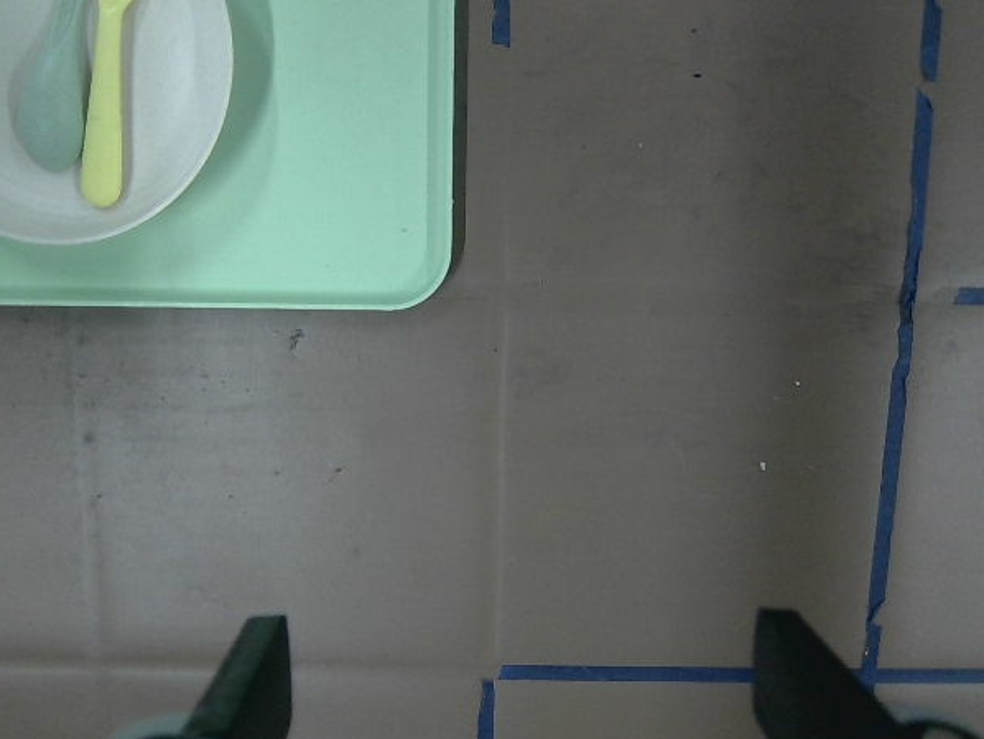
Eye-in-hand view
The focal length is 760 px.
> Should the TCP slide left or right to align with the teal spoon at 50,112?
Left!
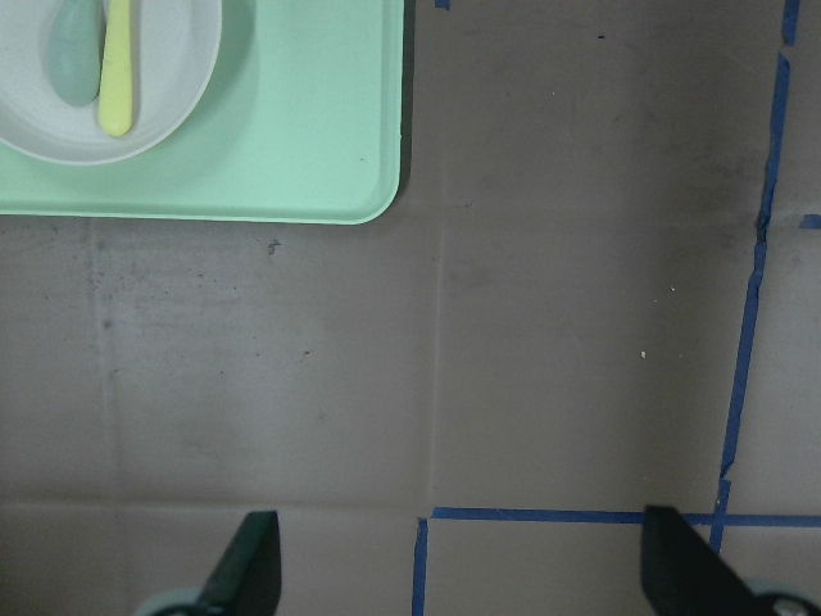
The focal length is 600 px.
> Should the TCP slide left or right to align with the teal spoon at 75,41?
Left!
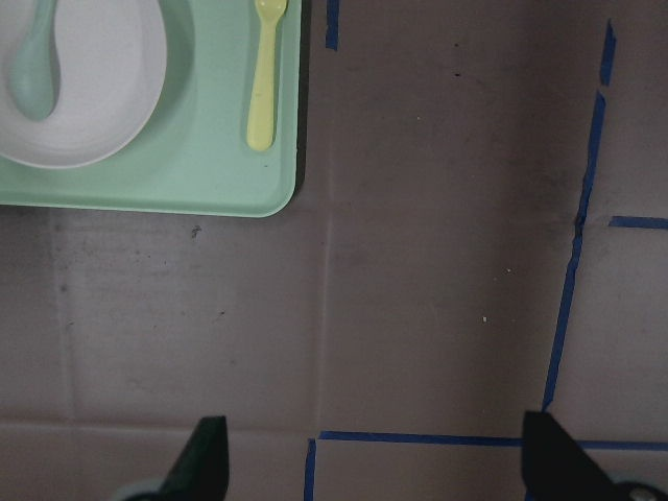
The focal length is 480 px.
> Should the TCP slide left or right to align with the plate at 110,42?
Left!
